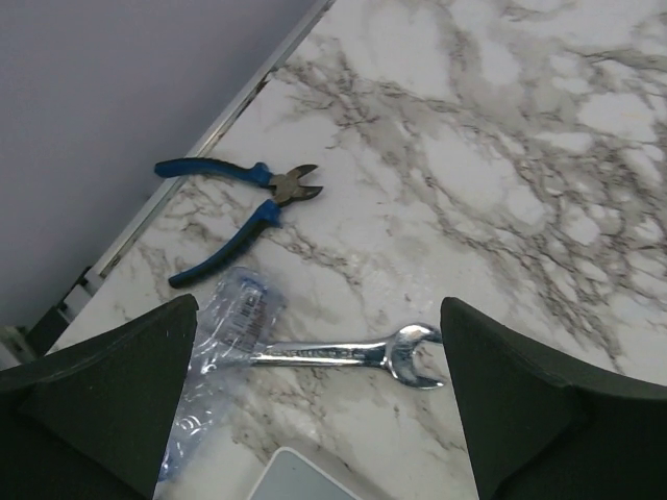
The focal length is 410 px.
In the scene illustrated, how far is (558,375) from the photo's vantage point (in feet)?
0.258

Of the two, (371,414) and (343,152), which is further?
(343,152)

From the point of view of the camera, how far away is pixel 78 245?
1.231ft

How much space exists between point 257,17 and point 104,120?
17.0 cm

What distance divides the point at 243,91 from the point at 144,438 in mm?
352

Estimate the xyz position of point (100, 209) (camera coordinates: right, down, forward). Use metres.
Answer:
(-0.217, -0.042, 0.372)

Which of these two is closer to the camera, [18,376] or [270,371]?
[18,376]

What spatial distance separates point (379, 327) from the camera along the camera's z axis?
12.28 inches

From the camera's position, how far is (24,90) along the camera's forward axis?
0.868 ft

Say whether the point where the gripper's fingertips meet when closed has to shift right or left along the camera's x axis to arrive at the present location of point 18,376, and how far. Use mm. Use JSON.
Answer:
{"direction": "left", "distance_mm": 54}

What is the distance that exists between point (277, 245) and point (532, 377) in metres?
0.276

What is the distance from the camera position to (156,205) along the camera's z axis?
0.374 meters

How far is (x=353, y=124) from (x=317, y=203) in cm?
7.7

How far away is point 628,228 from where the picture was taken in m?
0.298

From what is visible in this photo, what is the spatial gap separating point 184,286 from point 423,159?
226 mm

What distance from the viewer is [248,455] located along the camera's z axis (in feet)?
1.012

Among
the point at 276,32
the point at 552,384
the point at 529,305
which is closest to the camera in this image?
the point at 552,384

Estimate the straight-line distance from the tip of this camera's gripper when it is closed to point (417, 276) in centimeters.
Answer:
18.1

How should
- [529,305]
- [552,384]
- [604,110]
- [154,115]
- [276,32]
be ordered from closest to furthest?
[552,384], [529,305], [604,110], [154,115], [276,32]

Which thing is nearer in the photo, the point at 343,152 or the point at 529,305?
the point at 529,305

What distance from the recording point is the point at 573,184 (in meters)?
0.311

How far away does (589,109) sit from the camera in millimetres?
321

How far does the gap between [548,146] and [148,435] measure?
332 millimetres

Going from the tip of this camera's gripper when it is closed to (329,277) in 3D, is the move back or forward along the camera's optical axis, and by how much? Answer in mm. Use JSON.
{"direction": "forward", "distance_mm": 178}

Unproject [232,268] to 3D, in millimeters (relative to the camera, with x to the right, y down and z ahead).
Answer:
(-80, 10, 313)

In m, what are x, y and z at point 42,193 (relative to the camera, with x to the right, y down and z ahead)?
(-0.231, -0.049, 0.317)

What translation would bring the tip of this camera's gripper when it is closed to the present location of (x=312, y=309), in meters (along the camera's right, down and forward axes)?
(-0.013, 0.025, 0.175)
